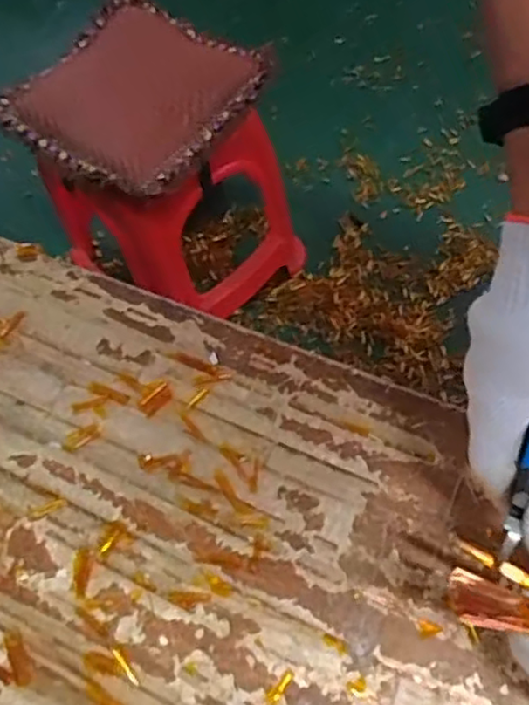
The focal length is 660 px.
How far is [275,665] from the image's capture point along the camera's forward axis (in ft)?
1.301

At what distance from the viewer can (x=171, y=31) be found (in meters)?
1.056

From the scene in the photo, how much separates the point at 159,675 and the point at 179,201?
0.701 meters

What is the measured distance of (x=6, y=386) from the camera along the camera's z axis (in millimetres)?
494

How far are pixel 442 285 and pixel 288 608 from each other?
103.5 centimetres

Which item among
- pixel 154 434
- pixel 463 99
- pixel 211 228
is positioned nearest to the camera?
pixel 154 434

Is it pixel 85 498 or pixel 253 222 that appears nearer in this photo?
pixel 85 498

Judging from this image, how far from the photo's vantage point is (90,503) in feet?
1.472

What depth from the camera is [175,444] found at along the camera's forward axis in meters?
0.462

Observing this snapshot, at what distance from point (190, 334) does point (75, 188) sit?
0.567m

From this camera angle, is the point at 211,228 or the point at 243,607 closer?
the point at 243,607

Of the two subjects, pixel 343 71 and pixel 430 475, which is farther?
pixel 343 71

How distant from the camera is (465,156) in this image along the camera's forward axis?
4.975 feet

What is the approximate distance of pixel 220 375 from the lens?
47.9 centimetres

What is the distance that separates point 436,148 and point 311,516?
1.315 meters

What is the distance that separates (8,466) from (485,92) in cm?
153.7

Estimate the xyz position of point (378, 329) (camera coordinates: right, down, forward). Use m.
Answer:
(0.226, -0.047, 1.299)

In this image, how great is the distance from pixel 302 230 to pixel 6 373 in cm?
110.7

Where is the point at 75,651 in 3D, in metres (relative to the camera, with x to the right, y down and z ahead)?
(-0.112, 0.177, 0.411)

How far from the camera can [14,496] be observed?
1.497 feet

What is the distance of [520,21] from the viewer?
12.49 inches

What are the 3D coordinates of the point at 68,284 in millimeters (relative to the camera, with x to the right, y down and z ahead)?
(-155, -55, 528)

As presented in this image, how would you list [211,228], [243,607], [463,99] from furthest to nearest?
[463,99] > [211,228] > [243,607]
